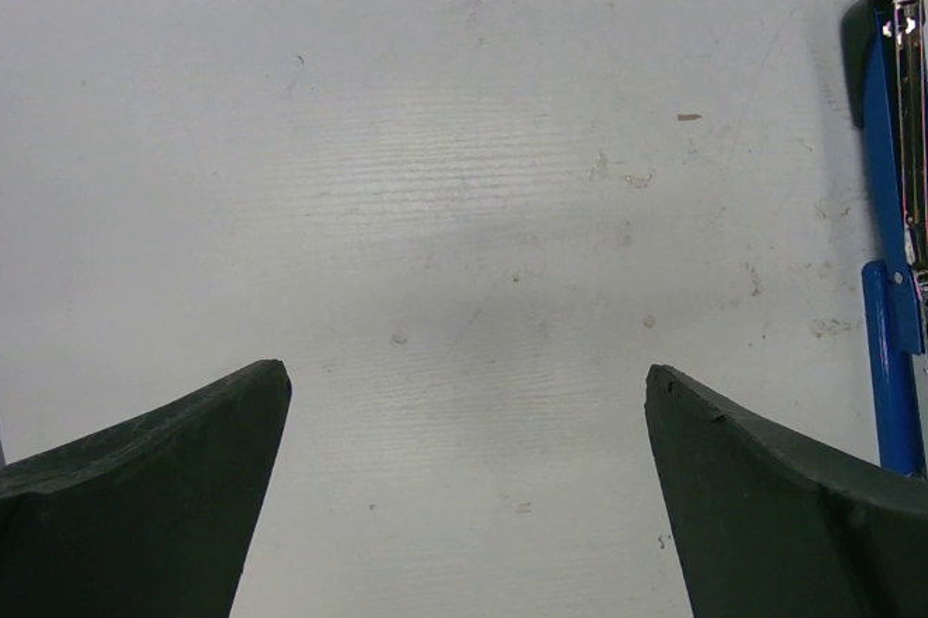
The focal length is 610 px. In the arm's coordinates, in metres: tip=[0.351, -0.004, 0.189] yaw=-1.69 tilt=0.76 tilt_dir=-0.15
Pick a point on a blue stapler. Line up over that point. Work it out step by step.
Blue stapler: pixel (904, 280)
Going straight down, the gripper lands at: (468, 295)
Offset right in the picture ≈ 0.224 m
Offset up in the picture ≈ 0.012 m
Picture right, in the arm's axes = (cos(yaw), sin(yaw)) = (cos(-1.69), sin(-1.69)) = (-0.119, -0.993)
Picture up, in the arm's axes = (-sin(yaw), cos(yaw)) = (0.993, -0.119)
Move = offset right × picture right + offset up × picture up = 0.224 × (-0.119, -0.993) + 0.012 × (0.993, -0.119) = (-0.015, -0.224) m
Goal = tip + move = (0.351, -0.004) + (-0.015, -0.224) = (0.336, -0.228) m
Distance to move = √((-0.015)² + (-0.224)²) = 0.225 m
Lined up already (within 0.02 m)? 0.225 ≥ 0.02, so no
